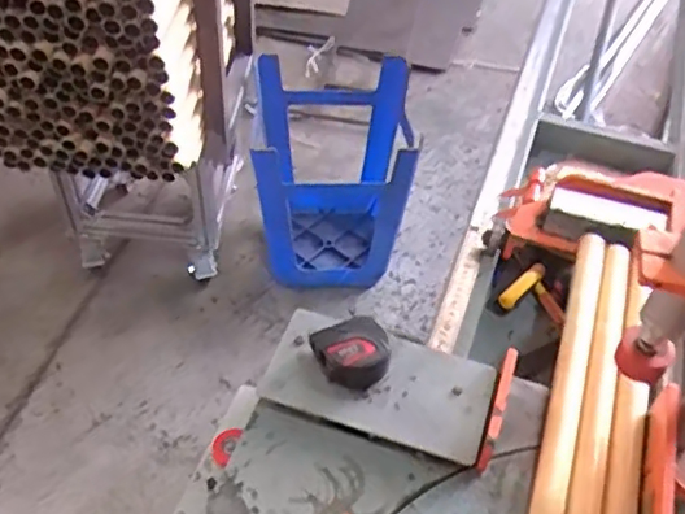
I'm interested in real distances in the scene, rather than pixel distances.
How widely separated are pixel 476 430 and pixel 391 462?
8.1 cm

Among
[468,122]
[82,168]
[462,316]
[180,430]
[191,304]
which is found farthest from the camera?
[468,122]

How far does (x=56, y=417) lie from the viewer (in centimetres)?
139.6

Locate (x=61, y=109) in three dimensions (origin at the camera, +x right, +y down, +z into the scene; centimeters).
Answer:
(-44.0, -23.0, 114.9)

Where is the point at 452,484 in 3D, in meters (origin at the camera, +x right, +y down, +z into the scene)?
(0.095, 0.197, 0.639)

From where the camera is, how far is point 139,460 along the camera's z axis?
1346mm

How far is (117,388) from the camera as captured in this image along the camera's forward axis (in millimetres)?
1431

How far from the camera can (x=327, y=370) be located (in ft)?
2.15

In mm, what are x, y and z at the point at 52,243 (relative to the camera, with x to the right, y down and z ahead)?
(-633, -30, 1606)

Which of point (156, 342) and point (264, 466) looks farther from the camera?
point (156, 342)

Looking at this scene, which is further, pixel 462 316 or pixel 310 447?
pixel 462 316

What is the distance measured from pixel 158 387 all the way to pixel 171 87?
0.60 meters

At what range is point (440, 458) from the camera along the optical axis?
645 mm

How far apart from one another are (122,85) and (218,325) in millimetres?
612

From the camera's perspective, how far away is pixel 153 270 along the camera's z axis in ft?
5.28

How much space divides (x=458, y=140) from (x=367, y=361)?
1.43 meters

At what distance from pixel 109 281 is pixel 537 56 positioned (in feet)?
3.20

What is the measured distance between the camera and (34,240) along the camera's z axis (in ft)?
5.27

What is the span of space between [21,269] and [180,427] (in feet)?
1.60

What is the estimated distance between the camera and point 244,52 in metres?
1.56

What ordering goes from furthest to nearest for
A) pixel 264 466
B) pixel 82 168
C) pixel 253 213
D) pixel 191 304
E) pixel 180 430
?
pixel 253 213
pixel 191 304
pixel 180 430
pixel 82 168
pixel 264 466

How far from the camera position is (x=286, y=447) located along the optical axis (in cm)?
65.5

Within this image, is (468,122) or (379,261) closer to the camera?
(379,261)
